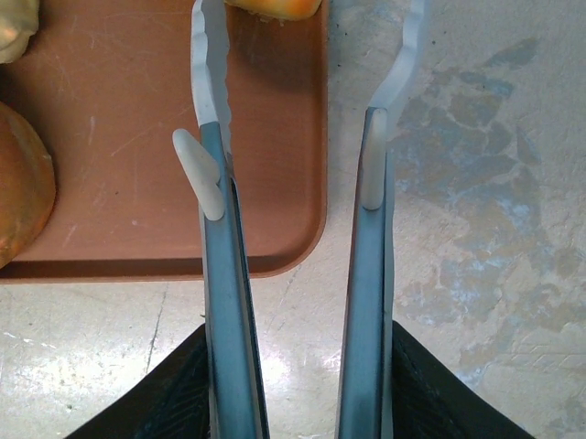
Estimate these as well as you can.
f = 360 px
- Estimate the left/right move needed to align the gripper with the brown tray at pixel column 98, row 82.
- Best guess: 10 centimetres left.
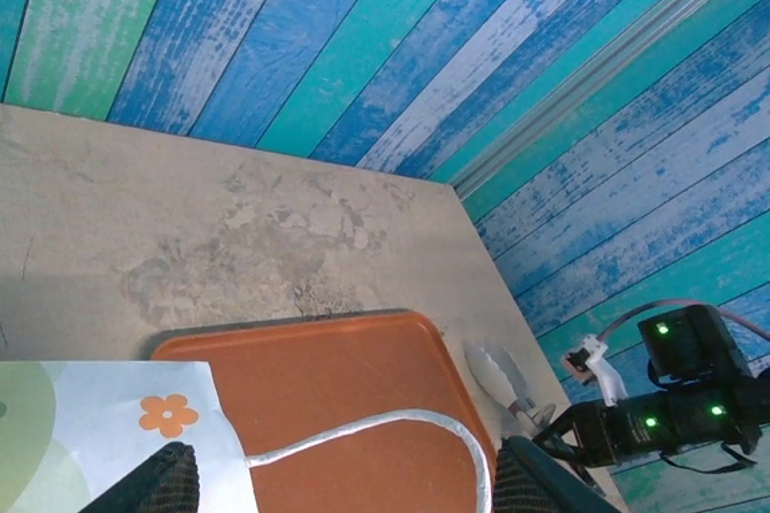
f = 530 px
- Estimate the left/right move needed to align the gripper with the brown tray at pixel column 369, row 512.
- Best guess: 2 centimetres right.
